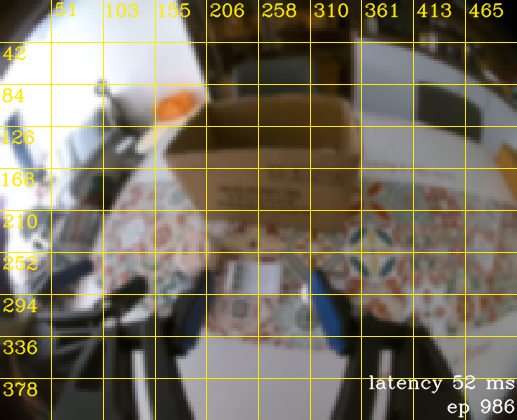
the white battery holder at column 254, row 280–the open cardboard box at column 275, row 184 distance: 131 millimetres
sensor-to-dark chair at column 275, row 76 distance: 687 millimetres
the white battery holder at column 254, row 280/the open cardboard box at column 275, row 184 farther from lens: the white battery holder
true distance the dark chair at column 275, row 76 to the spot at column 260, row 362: 939 millimetres
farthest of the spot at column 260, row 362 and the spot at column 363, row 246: the spot at column 363, row 246
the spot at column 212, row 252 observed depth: 272 millimetres
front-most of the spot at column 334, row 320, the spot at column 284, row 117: the spot at column 334, row 320
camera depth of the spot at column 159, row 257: 321 millimetres
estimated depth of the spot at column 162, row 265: 312 millimetres
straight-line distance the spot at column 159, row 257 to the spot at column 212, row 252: 126 millimetres
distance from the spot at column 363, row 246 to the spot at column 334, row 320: 227 millimetres
